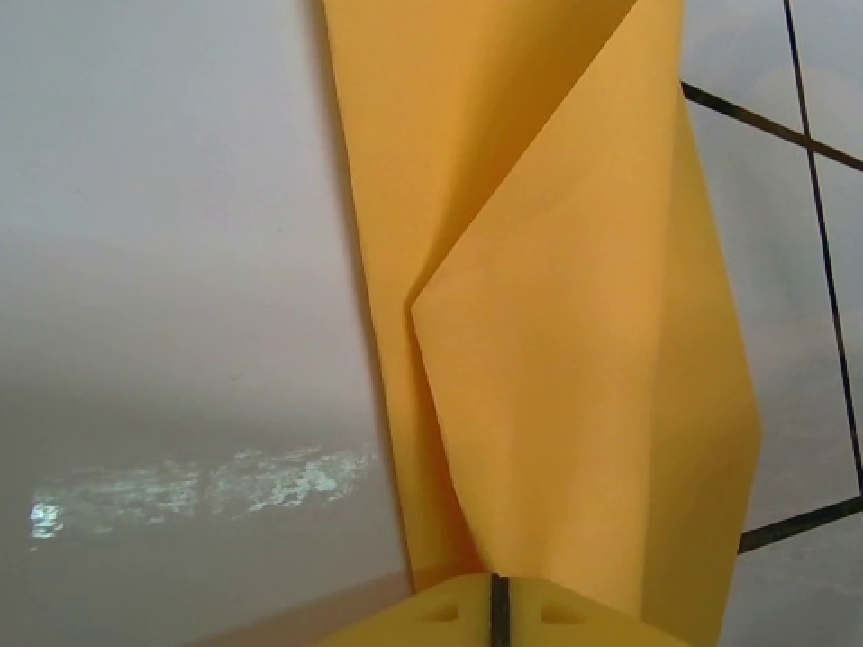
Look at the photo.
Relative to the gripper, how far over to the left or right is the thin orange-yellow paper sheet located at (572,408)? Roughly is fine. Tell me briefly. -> 10 mm to the right or so.
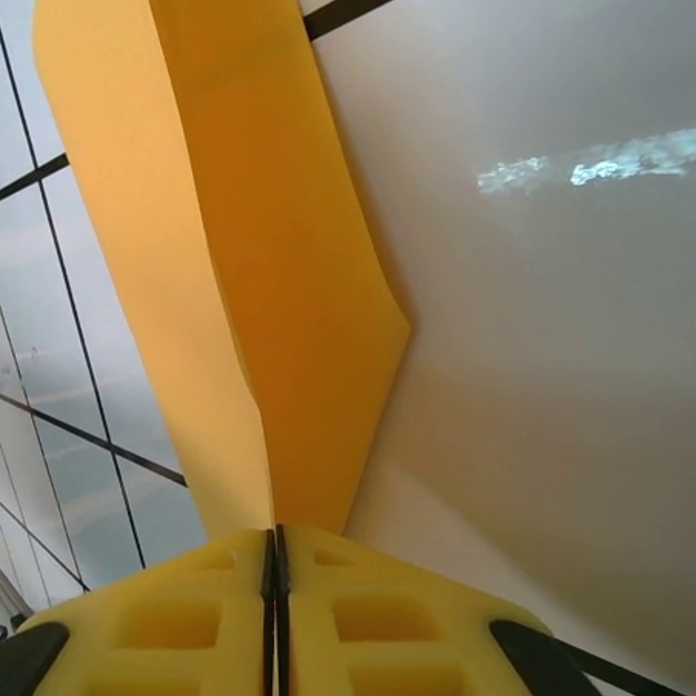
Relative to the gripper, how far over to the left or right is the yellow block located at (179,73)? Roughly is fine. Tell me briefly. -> 15 mm to the left or so.
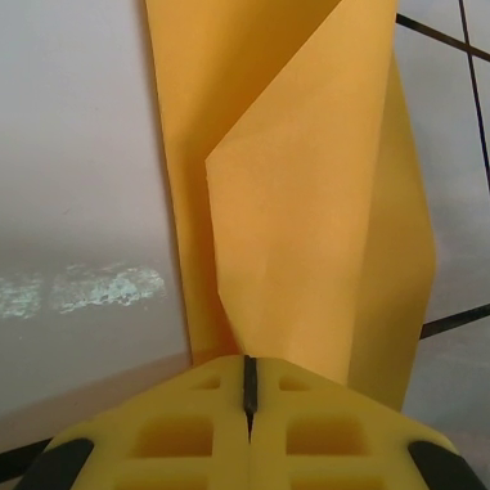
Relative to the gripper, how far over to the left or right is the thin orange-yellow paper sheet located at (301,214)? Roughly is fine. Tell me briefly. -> 11 mm to the right or so.
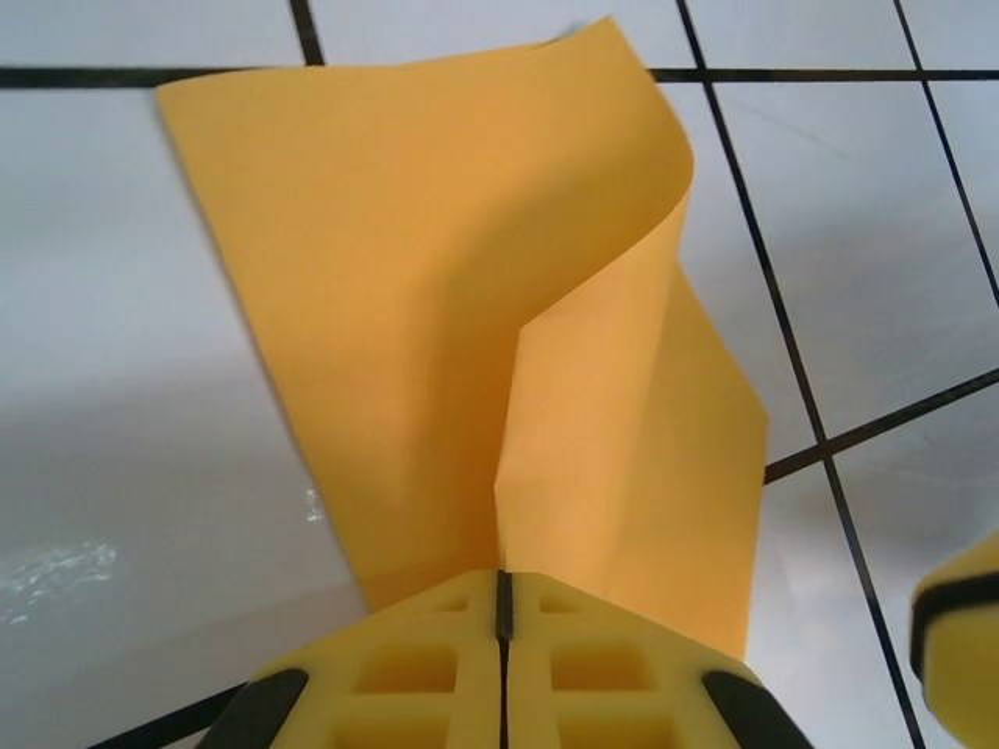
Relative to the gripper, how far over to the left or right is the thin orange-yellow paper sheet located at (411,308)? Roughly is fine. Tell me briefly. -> 17 mm to the left or so.
